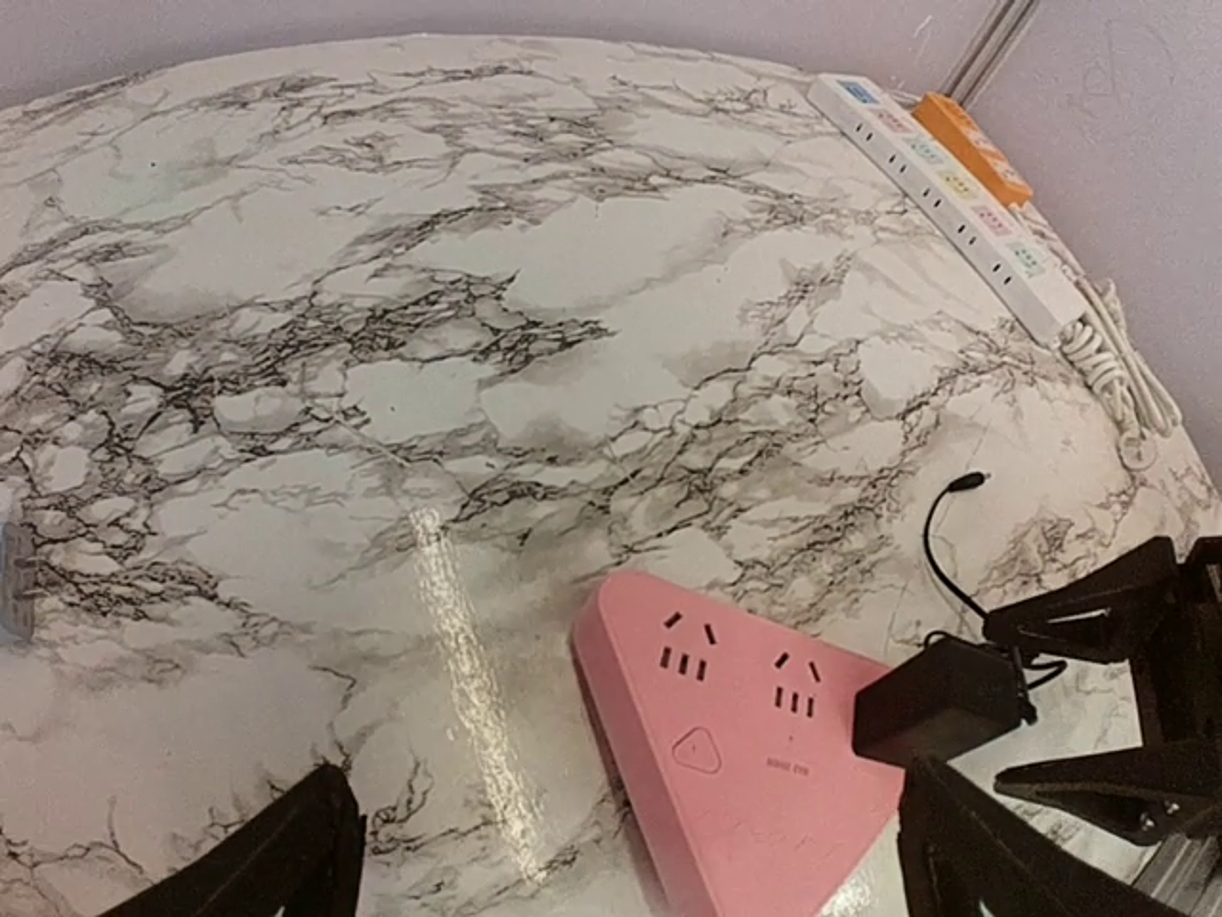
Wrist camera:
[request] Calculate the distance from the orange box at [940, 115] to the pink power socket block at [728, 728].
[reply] 642 mm
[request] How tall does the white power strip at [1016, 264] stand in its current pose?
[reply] 30 mm
